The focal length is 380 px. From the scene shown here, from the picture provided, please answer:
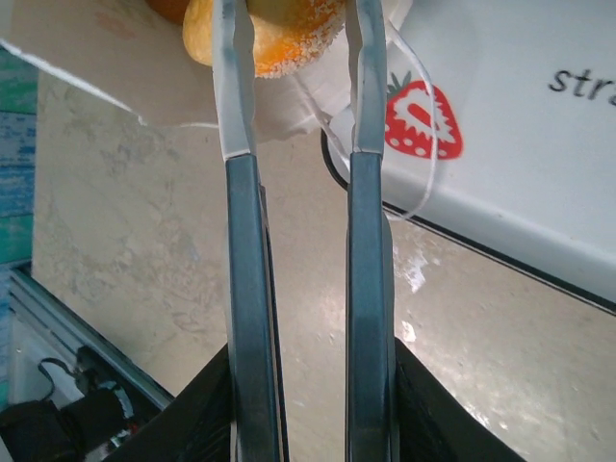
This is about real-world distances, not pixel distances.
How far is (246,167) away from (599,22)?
0.723 ft

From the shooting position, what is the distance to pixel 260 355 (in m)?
0.075

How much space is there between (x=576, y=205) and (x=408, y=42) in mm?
141

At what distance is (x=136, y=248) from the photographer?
1.413 ft

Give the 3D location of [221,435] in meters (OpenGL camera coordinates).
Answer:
(-0.017, -0.040, -0.073)

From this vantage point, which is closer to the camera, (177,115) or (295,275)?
(177,115)

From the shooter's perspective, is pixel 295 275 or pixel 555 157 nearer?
pixel 555 157

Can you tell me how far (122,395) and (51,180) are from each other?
0.300 m

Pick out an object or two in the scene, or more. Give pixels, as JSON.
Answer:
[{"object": "thin white cord handle", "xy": [434, 131]}]

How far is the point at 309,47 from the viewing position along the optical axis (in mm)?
139

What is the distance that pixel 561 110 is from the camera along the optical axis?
0.207 metres

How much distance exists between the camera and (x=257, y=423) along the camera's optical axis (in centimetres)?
7.3

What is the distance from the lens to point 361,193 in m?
0.082

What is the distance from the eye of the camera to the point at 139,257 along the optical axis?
0.429 meters

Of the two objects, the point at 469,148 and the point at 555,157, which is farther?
the point at 469,148

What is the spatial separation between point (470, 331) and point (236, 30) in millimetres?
236

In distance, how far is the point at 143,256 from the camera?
42.5 centimetres

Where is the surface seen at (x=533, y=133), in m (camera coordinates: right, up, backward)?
(0.130, 0.055, -0.216)
